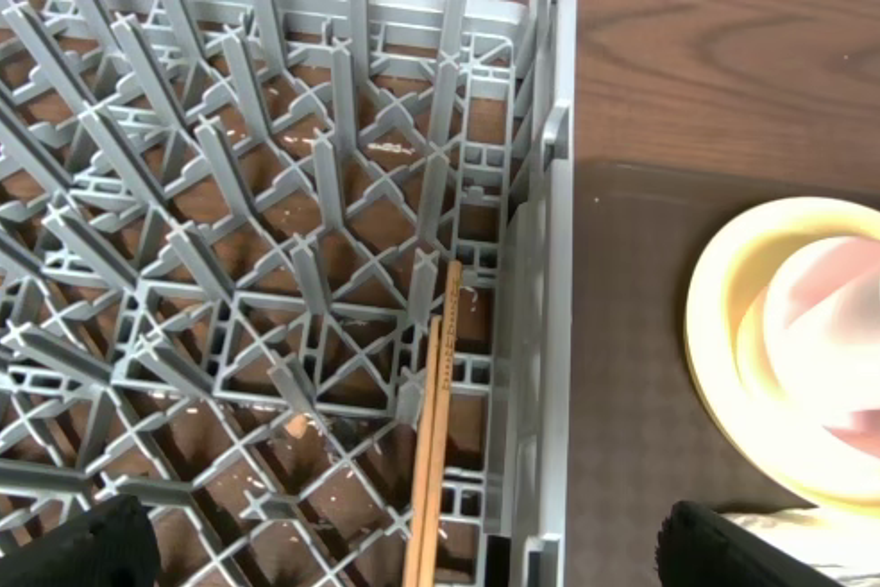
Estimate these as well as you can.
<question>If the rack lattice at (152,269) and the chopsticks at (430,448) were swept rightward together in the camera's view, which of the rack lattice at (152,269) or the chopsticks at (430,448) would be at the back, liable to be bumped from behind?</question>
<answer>the rack lattice</answer>
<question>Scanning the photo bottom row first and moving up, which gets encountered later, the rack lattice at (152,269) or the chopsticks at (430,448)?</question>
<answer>the rack lattice</answer>
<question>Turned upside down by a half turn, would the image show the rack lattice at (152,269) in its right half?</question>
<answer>yes</answer>
